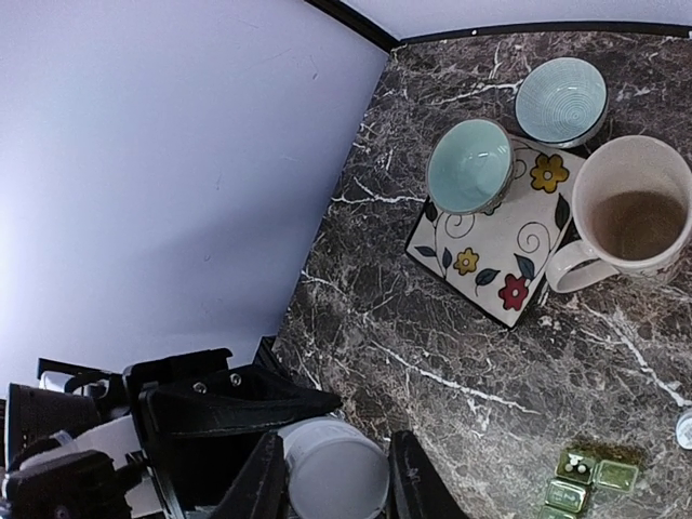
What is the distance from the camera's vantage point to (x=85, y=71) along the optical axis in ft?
1.563

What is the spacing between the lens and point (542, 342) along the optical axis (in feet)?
1.132

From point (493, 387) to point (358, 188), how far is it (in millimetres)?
425

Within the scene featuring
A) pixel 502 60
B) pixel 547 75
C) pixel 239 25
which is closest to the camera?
pixel 547 75

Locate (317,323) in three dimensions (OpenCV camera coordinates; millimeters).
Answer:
(-34, 116, 676)

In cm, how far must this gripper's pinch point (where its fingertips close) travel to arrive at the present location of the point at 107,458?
9.0

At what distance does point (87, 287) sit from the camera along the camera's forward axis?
0.597 m

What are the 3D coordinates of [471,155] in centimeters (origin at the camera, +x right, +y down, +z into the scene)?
(16.6, -12.9, 42.0)

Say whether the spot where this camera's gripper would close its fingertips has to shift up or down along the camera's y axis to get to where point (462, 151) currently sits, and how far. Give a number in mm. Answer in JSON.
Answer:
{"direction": "up", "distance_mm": 185}

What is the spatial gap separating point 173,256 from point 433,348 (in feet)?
1.643

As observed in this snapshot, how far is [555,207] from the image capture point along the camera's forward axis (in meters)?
0.353

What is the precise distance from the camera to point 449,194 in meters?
0.422

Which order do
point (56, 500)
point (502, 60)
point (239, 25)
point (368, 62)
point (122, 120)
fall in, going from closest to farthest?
point (56, 500) < point (502, 60) < point (122, 120) < point (239, 25) < point (368, 62)

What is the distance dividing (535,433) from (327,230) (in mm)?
517

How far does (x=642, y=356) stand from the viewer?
0.254m

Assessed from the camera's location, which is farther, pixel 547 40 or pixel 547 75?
pixel 547 40

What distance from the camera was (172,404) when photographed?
136mm

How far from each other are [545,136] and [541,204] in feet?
0.251

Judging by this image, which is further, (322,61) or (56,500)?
(322,61)

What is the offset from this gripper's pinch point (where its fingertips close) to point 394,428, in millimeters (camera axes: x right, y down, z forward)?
(81, 182, 382)

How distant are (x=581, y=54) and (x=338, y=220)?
0.500 metres

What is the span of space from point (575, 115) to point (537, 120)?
0.046 m

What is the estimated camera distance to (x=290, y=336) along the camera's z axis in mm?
743

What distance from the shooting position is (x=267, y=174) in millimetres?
708

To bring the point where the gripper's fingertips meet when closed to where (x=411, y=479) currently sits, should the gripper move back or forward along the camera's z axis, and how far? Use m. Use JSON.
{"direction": "back", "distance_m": 0.025}

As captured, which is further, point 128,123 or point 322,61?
point 322,61

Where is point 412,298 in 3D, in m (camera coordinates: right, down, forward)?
(0.107, 0.054, 0.509)
